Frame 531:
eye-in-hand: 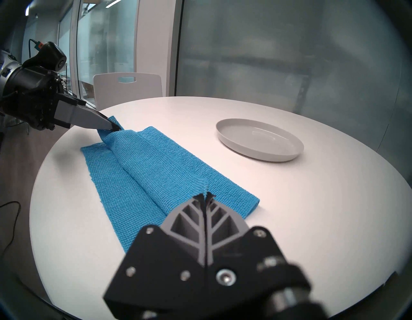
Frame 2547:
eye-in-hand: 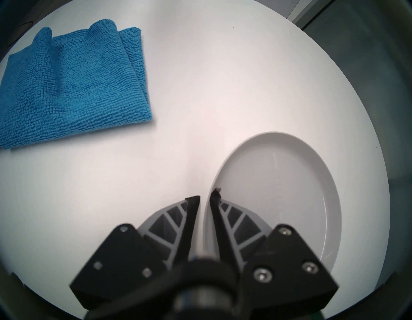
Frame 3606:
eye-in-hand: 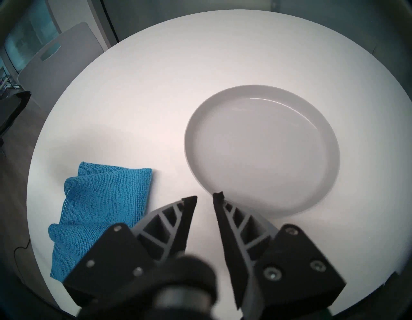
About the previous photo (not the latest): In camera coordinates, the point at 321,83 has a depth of two hundred seventy-eight millimetres.
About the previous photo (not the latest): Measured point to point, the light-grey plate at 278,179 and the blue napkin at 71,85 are two hundred eight millimetres apart.
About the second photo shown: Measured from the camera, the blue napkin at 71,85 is one hundred six millimetres away.
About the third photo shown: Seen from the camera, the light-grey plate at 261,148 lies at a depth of one hundred ninety-four millimetres.
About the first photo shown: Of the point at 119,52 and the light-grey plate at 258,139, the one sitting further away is the point at 119,52.
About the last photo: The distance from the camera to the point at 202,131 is two hundred fifteen millimetres.
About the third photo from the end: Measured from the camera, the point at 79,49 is two thousand five hundred forty millimetres away.
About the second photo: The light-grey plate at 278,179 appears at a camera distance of one hundred sixty millimetres.
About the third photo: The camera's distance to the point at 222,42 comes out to three hundred forty-three millimetres.
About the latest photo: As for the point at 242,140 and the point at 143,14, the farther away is the point at 143,14.
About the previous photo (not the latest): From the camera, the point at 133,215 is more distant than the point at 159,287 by sixty-eight millimetres.
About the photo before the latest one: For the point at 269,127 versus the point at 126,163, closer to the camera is the point at 126,163.
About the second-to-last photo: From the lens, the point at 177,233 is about seventy-two millimetres away.
